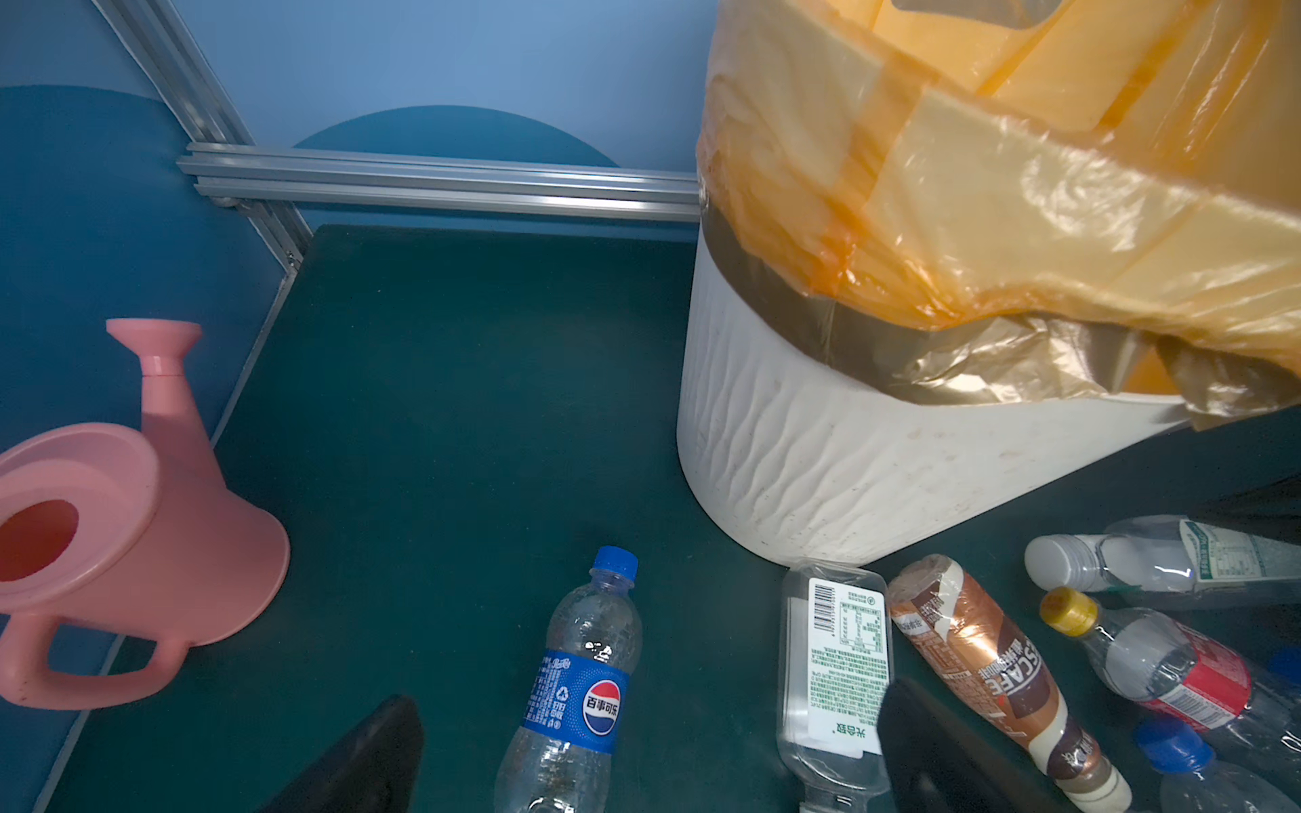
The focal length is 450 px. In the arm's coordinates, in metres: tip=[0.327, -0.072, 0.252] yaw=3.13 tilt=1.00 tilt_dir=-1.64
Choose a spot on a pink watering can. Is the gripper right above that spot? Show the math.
Pink watering can: at (137, 551)
Where the gripper would land: (610, 730)
Error right in the picture ~ -0.241 m
Error up in the picture ~ 0.075 m
Picture right, in the arm's axes = (cos(yaw), sin(yaw)) = (cos(3.13), sin(3.13)) = (-1.000, 0.012)
Picture up, in the arm's axes = (-sin(yaw), cos(yaw)) = (-0.012, -1.000)
Move = error right * picture right + error up * picture up = -0.241 * (-1.000, 0.012) + 0.075 * (-0.012, -1.000) = (0.240, -0.078) m
New position = tip + move = (0.327, -0.072) + (0.240, -0.078) = (0.567, -0.150) m
Length of the move = sqrt(0.240**2 + (-0.078)**2) = 0.252 m
Lined up (within 0.02 m)? 0.252 >= 0.02, so no
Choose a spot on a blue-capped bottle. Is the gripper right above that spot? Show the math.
Blue-capped bottle: at (553, 774)
Where the gripper would land: (610, 730)
Error right in the picture ~ -0.030 m
Error up in the picture ~ -0.019 m
Picture right, in the arm's axes = (cos(yaw), sin(yaw)) = (cos(3.13), sin(3.13)) = (-1.000, 0.012)
Picture up, in the arm's axes = (-sin(yaw), cos(yaw)) = (-0.012, -1.000)
Move = error right * picture right + error up * picture up = -0.030 * (-1.000, 0.012) + (-0.019) * (-0.012, -1.000) = (0.030, 0.019) m
New position = tip + move = (0.327, -0.072) + (0.030, 0.019) = (0.357, -0.053) m
Length of the move = sqrt(0.030**2 + 0.019**2) = 0.036 m
Lined up (within 0.02 m)? 0.036 >= 0.02, so no
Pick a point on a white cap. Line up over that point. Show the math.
White cap: at (1064, 563)
Where the gripper would land: (610, 730)
Error right in the picture ~ 0.340 m
Error up in the picture ~ 0.097 m
Picture right, in the arm's axes = (cos(yaw), sin(yaw)) = (cos(3.13), sin(3.13)) = (-1.000, 0.012)
Picture up, in the arm's axes = (-sin(yaw), cos(yaw)) = (-0.012, -1.000)
Move = error right * picture right + error up * picture up = 0.340 * (-1.000, 0.012) + 0.097 * (-0.012, -1.000) = (-0.341, -0.093) m
New position = tip + move = (0.327, -0.072) + (-0.341, -0.093) = (-0.014, -0.165) m
Length of the move = sqrt((-0.341)**2 + (-0.093)**2) = 0.353 m
Lined up already (within 0.02 m)? 0.353 >= 0.02, so no
